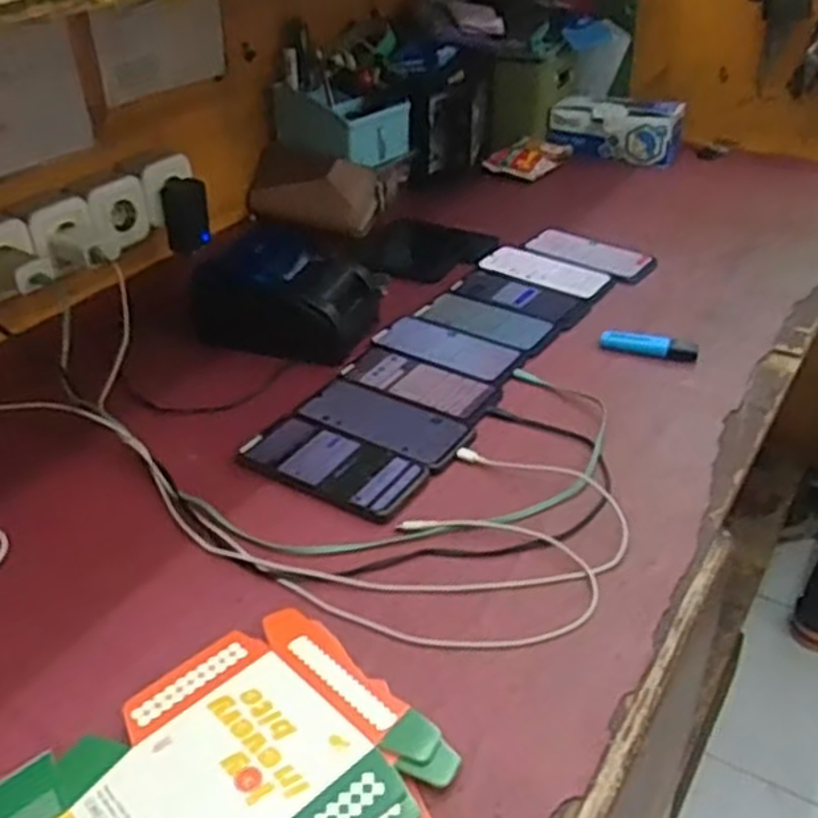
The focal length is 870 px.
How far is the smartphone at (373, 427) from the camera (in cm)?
85.0
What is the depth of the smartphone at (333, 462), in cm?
79.4
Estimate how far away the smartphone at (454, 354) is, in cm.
96.0
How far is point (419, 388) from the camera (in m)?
0.90
